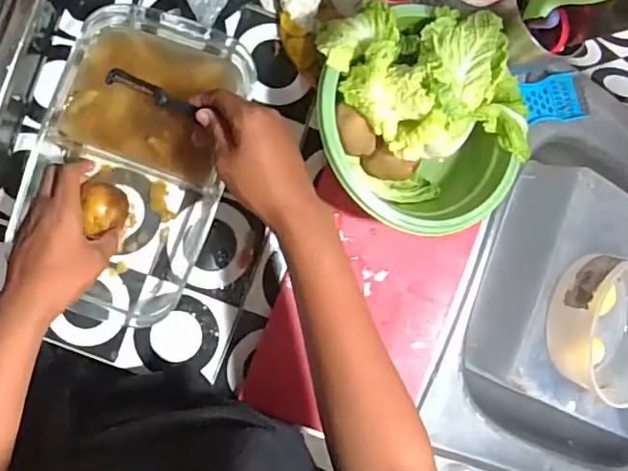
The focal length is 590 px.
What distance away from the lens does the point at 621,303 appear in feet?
2.297

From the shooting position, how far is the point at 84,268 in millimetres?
445

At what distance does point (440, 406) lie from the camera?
2.159 feet

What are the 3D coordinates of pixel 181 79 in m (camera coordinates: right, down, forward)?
(-0.125, -0.157, 0.564)

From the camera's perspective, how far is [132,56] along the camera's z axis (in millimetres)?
542

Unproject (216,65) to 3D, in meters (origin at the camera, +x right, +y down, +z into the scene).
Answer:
(-0.091, -0.172, 0.575)

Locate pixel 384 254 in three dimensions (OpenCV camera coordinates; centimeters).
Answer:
(7.6, 2.0, 62.7)

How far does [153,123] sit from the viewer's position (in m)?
0.552

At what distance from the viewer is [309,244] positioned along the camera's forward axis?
0.460 m

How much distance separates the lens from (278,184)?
47.0 cm

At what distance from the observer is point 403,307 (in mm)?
632

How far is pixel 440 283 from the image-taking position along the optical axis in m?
0.643
